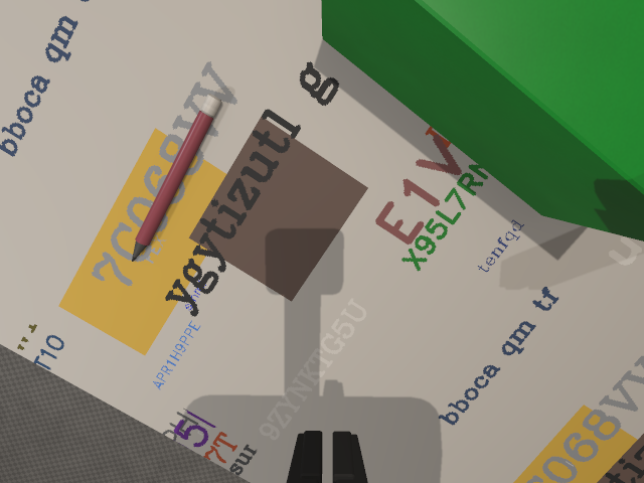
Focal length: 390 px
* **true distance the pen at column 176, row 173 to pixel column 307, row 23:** 0.095 m.
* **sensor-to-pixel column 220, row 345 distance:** 0.216 m.
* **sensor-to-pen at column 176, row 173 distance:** 0.189 m.
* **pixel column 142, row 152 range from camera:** 0.194 m.
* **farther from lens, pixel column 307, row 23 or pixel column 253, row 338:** Pixel column 253, row 338.
